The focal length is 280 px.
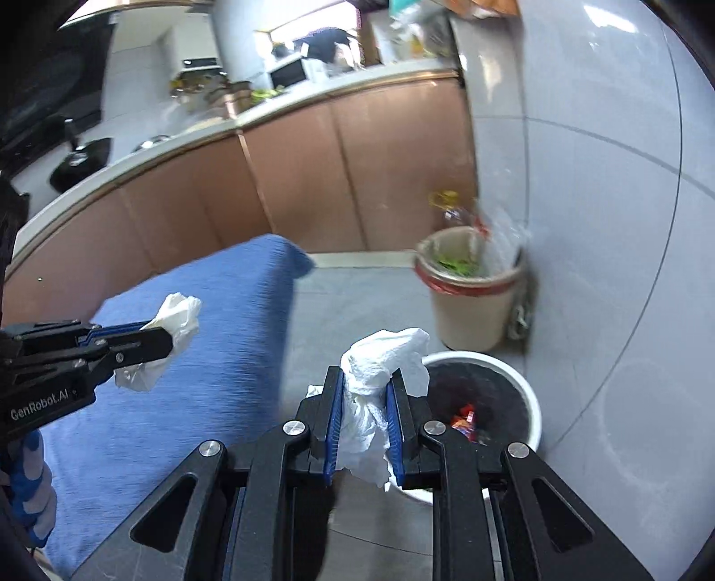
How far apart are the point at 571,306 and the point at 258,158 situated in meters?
1.175

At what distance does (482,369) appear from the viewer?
1.350ft

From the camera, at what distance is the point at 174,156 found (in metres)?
0.679

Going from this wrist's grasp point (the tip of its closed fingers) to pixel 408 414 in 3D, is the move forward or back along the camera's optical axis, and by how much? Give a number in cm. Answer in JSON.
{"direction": "back", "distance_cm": 4.4}

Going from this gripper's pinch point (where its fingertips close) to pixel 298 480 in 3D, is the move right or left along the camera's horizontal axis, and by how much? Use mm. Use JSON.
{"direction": "left", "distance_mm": 19}

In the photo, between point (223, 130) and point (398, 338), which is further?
point (223, 130)

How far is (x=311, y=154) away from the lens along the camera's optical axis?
91.8 centimetres

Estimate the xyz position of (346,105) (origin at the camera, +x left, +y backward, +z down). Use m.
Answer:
(0.059, -0.756, -0.673)

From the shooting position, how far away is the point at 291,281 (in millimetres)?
399

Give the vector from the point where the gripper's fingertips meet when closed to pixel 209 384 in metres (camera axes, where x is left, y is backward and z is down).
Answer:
(0.139, -0.082, 0.034)

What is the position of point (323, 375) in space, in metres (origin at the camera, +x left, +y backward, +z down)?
(0.119, -0.795, 0.210)

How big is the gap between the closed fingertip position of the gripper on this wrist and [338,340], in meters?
0.777

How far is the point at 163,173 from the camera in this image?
2.156ft

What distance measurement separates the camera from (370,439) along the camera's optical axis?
3.93 inches

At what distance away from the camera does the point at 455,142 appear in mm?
738

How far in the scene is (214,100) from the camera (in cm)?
104.1

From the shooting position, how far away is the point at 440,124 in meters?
0.712

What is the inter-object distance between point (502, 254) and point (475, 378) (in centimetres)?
31.7

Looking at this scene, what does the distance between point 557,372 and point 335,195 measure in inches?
36.90

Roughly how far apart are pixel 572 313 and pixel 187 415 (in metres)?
0.499

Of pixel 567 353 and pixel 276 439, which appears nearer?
pixel 276 439

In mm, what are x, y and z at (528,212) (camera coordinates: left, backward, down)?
(-456, -639, -255)

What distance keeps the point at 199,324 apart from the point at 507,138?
29.96 inches

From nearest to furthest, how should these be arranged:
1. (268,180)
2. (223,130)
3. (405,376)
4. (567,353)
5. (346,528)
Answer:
(405,376) < (567,353) < (346,528) < (223,130) < (268,180)

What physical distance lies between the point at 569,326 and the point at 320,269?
3.575 feet

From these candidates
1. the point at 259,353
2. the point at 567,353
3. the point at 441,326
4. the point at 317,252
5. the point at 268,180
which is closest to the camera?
the point at 259,353
